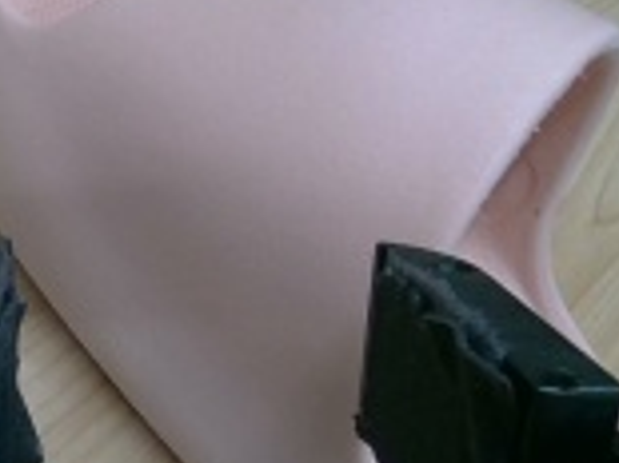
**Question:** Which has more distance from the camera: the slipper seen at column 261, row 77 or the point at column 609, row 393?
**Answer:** That would be the slipper seen at column 261, row 77.

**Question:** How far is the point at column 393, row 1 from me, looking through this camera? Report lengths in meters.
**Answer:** Estimated at 0.159 meters.

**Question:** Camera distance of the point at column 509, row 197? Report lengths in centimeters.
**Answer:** Somewhere near 20.9 centimeters.

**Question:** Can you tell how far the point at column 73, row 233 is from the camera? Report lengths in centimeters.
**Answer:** I'd say 15.7 centimeters.

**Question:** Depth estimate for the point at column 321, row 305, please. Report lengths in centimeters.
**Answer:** I'd say 14.6 centimeters.

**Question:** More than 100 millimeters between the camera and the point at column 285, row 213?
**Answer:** yes

